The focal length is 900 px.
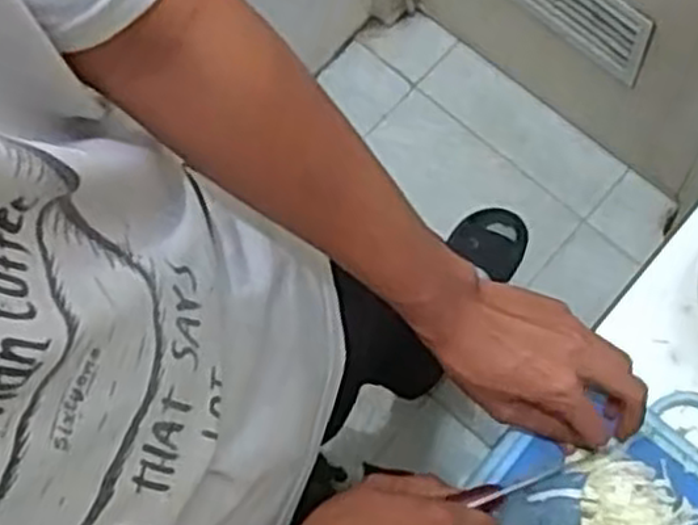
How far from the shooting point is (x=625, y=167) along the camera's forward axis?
4.909 feet

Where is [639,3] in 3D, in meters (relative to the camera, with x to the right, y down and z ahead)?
(0.372, -0.334, 1.107)

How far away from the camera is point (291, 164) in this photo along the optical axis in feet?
1.39

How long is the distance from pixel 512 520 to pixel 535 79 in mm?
1067

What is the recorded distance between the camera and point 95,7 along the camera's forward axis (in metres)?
0.34

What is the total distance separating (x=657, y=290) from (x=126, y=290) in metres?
0.41

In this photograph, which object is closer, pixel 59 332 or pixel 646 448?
pixel 59 332

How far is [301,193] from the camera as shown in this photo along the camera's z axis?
0.45m

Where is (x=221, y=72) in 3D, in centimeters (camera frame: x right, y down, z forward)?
(-5.1, -7.9, 38.3)

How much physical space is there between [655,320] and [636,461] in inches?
4.41

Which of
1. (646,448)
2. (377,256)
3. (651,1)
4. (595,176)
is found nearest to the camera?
(377,256)

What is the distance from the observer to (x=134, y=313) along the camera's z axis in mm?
398

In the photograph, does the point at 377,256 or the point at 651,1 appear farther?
the point at 651,1

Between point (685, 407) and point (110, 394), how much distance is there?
0.41m

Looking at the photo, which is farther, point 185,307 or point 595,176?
point 595,176

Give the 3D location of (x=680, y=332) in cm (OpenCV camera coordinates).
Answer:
(24.4, 5.2, 63.8)

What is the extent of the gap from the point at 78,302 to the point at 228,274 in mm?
129

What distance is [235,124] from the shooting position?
0.40m

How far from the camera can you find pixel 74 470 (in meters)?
0.38

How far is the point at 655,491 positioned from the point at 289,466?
0.811 feet

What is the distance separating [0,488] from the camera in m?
0.35

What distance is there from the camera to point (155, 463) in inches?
16.54

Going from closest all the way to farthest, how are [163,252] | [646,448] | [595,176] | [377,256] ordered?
[163,252] → [377,256] → [646,448] → [595,176]
